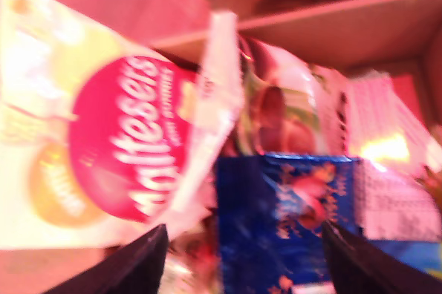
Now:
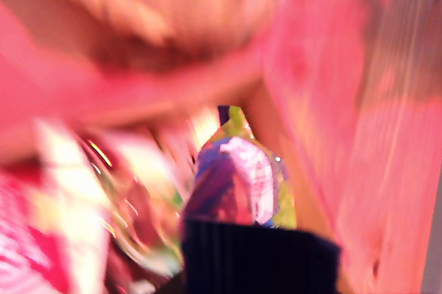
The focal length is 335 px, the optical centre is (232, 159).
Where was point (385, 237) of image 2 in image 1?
out of view
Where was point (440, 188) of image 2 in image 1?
out of view
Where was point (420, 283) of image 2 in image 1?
out of view
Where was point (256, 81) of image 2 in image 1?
out of view
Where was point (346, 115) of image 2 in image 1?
out of view
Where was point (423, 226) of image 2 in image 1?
out of view
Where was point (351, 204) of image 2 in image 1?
out of view
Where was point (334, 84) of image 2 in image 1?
out of view
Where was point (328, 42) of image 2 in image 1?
out of view
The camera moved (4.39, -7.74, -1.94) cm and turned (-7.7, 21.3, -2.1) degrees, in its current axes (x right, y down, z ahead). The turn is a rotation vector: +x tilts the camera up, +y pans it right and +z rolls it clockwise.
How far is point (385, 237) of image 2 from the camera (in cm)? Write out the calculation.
Same point in image 1: out of view, so can't triangulate
Depth by eye ≈ 28.6 cm
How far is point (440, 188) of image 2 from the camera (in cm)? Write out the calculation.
Same point in image 1: out of view, so can't triangulate
Depth by eye ≈ 30.2 cm
